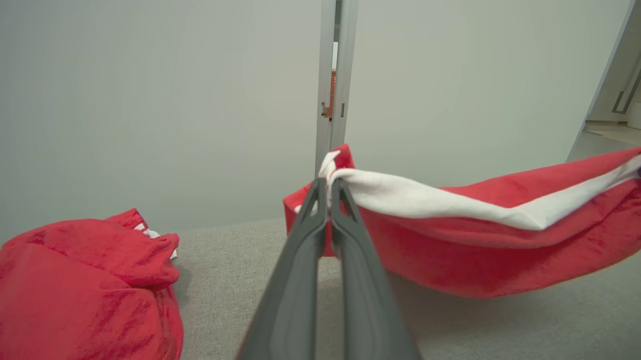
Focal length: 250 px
1. Need the closer of the point at (398,170) and the point at (266,243) to the camera.
A. the point at (266,243)
B. the point at (398,170)
A
2. I need to know if the point at (60,100) is closer than 20 cm to the camera.
A. Yes
B. No
B
3. Guess how far the point at (406,170) is from the lens.
A. 9.3 cm
B. 37.5 cm
C. 75.2 cm
D. 18.7 cm
C
4. How do the point at (274,81) and the point at (66,223) compare, which is closer to the camera?
A. the point at (66,223)
B. the point at (274,81)
A
5. How far off is the point at (148,245) from whoever took this picture?
A. 9.8 cm
B. 21.0 cm
C. 4.6 cm
B
